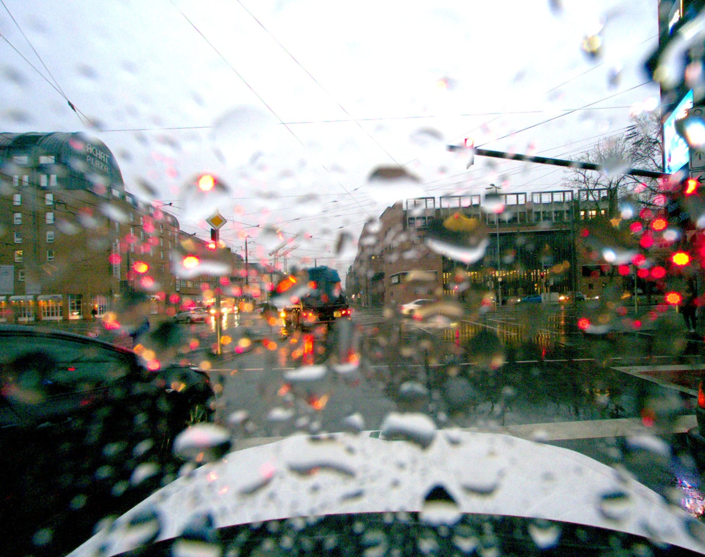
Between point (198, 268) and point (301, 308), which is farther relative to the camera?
point (301, 308)

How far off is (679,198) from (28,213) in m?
75.6

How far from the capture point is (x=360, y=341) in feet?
62.4

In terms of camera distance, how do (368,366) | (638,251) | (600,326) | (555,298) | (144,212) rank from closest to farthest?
(368,366)
(144,212)
(638,251)
(600,326)
(555,298)

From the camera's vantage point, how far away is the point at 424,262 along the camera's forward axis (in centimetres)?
6571

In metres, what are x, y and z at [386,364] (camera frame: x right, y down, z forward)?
(0.79, 1.94, 7.96)

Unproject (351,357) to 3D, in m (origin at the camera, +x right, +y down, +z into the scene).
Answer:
(0.01, 4.17, 19.00)

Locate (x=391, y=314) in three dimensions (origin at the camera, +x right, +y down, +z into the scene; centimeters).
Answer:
(333, 299, 2936)

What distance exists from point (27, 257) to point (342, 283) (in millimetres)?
61076

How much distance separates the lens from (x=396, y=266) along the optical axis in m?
70.8

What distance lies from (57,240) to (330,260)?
57313mm

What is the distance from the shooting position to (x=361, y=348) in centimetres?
1876

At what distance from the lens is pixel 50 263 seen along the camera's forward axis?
191ft

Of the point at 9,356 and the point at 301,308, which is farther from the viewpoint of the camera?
the point at 301,308

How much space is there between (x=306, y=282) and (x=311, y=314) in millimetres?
1803

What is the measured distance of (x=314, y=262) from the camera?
19.2 m

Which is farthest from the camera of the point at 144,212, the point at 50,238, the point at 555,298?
the point at 50,238

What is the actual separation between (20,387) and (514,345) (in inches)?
1668

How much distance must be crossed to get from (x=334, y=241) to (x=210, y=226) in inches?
350

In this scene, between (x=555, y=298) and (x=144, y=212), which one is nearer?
(x=144, y=212)

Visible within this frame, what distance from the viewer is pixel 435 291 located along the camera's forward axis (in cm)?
6503

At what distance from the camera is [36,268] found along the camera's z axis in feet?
177

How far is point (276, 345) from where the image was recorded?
12.4 meters
